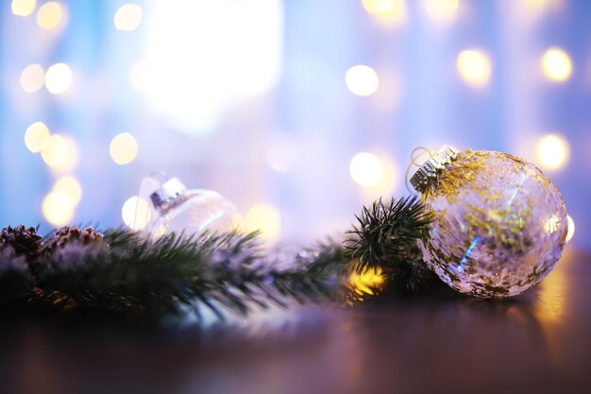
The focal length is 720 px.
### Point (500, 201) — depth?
approximately 0.405 metres

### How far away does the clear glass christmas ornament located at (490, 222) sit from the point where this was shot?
approximately 0.401 metres

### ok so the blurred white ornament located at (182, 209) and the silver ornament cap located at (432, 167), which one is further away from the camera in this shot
the blurred white ornament

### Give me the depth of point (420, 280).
approximately 0.455 metres

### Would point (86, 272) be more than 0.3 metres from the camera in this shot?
yes

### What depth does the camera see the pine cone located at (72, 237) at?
approximately 0.415 metres

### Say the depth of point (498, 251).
approximately 0.399 metres

